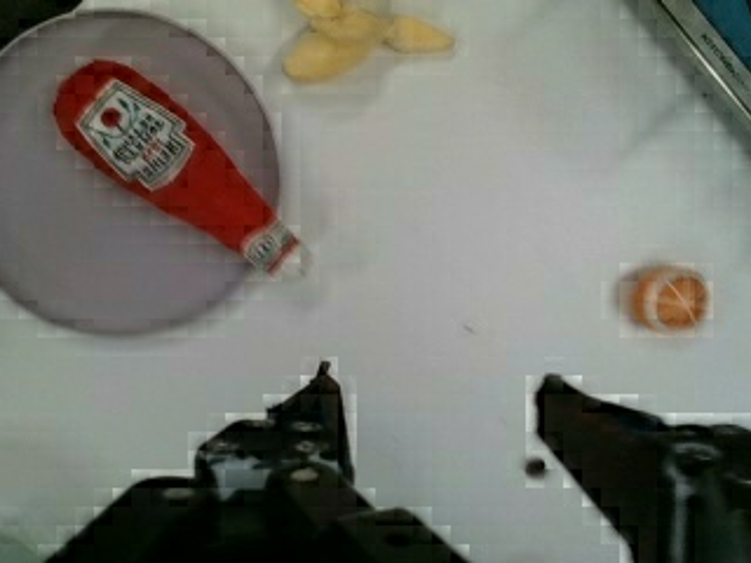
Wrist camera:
distance the pale lilac plate at pixel (50, 256) and the ketchup at pixel (170, 151)
Use cm. Return JSON.
Answer: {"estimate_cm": 11.7}
Is the ketchup more than 10 cm in width? Return JSON.
Answer: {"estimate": false}
For this image, determine the depth of the white table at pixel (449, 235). Use cm. Return JSON.
Answer: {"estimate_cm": 55.6}
What is the longest dimension of the ketchup in cm? Return JSON.
Answer: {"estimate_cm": 20.3}
